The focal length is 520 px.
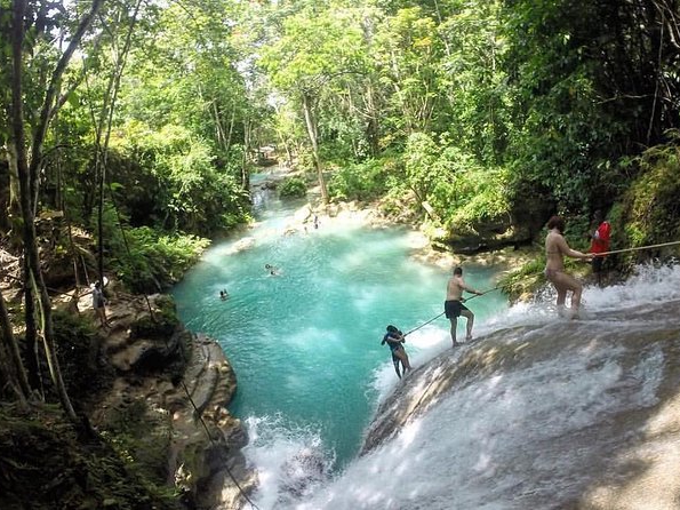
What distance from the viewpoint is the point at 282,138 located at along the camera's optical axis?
55.2m

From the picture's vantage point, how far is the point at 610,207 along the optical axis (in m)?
13.0

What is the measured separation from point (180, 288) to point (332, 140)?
69.6ft

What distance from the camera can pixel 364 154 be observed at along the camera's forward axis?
112 feet

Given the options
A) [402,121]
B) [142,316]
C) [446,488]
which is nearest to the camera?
[446,488]

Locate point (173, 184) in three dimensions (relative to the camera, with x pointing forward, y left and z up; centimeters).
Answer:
(2758, 890, 375)

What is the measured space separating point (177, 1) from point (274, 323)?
11.3 m

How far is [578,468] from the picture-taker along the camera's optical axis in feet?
15.8

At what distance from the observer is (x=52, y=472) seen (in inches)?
195

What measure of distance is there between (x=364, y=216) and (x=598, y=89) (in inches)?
703

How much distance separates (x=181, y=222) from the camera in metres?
28.2

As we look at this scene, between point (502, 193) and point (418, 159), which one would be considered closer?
point (502, 193)

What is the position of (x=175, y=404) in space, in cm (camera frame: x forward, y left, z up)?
(1147, 365, -331)

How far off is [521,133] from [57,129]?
50.0 ft

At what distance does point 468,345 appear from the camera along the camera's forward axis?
382 inches

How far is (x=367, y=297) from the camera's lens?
61.1 feet

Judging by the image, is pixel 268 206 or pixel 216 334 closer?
pixel 216 334

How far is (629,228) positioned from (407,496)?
741cm

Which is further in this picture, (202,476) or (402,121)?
(402,121)

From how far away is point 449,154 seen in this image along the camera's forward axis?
75.4 ft

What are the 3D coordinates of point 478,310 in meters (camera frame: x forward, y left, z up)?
(15.72, -4.15, -1.66)

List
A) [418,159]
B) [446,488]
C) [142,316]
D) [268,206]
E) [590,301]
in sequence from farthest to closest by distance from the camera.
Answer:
[268,206] > [418,159] > [142,316] > [590,301] > [446,488]

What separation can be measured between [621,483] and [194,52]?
1123 inches
